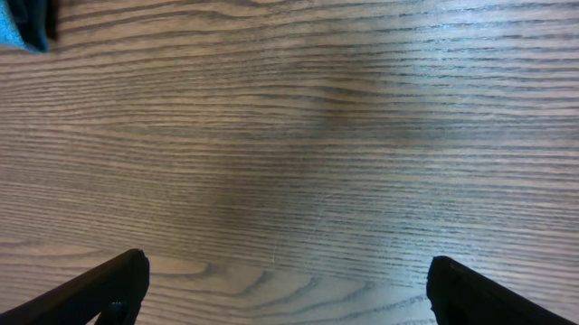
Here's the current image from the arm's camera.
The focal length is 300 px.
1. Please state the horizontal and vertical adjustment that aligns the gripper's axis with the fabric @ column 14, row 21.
It's 13.9 cm to the left and 7.2 cm up in the gripper's frame.
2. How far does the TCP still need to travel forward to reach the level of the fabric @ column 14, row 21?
9.4 cm forward.
